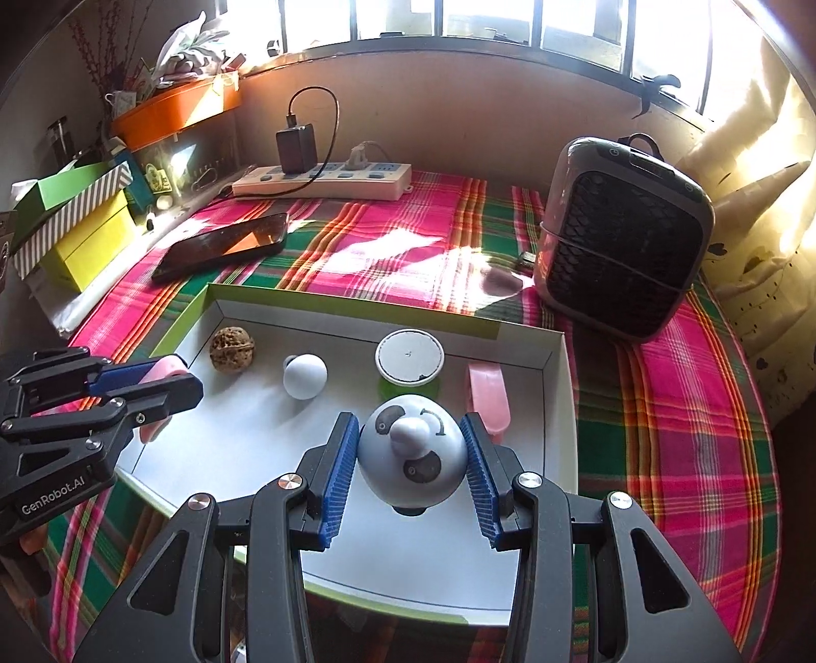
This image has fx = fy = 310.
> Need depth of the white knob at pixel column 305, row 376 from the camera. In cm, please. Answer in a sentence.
The estimated depth of the white knob at pixel column 305, row 376 from the camera is 16cm.
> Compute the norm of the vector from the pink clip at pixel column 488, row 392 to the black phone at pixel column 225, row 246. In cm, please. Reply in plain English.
Straight-line distance, the pink clip at pixel column 488, row 392 to the black phone at pixel column 225, row 246: 28cm.
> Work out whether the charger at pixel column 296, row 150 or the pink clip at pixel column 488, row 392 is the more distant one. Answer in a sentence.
Comparing the pink clip at pixel column 488, row 392 and the charger at pixel column 296, row 150, the more distant object is the charger.
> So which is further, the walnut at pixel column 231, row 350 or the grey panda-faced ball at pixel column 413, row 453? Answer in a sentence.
Measured from the camera, the farther of the walnut at pixel column 231, row 350 and the grey panda-faced ball at pixel column 413, row 453 is the walnut.
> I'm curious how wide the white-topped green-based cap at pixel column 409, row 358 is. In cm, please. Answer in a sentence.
The true width of the white-topped green-based cap at pixel column 409, row 358 is 3cm.
